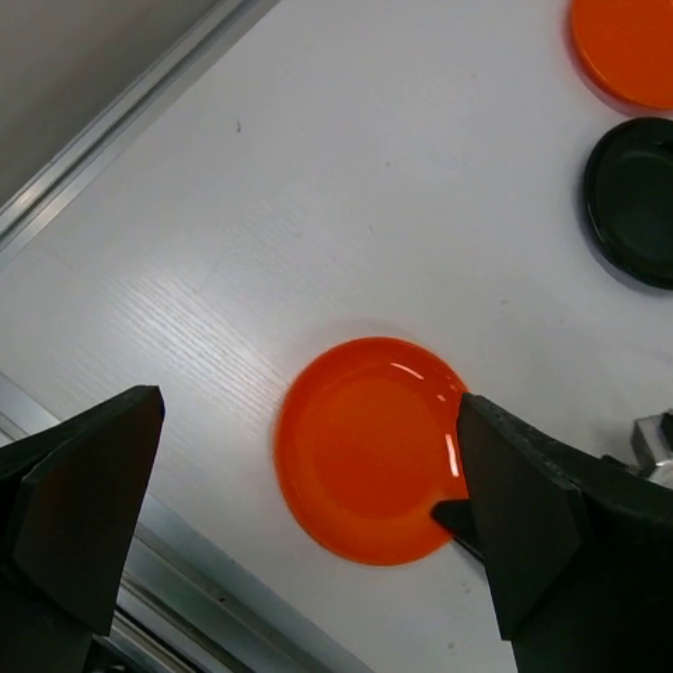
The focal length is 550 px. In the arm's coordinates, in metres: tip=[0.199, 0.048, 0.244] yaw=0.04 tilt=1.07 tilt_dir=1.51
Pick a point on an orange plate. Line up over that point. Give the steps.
Orange plate: at (366, 452)
Where the gripper would land: (254, 426)
Offset right in the picture ≈ 0.078 m
Offset up in the picture ≈ -0.017 m
Picture right, in the arm's axes = (cos(yaw), sin(yaw)) = (cos(0.04), sin(0.04)) = (0.999, 0.040)
Picture up, in the arm's axes = (-sin(yaw), cos(yaw)) = (-0.040, 0.999)
Move = offset right × picture right + offset up × picture up = 0.078 × (0.999, 0.040) + (-0.017) × (-0.040, 0.999) = (0.079, -0.014) m
Goal = tip + move = (0.199, 0.048) + (0.079, -0.014) = (0.278, 0.034) m
Length of the move = √(0.079² + (-0.014)²) = 0.080 m
Lined up to begin with (within 0.02 m)? 0.080 ≥ 0.02, so no
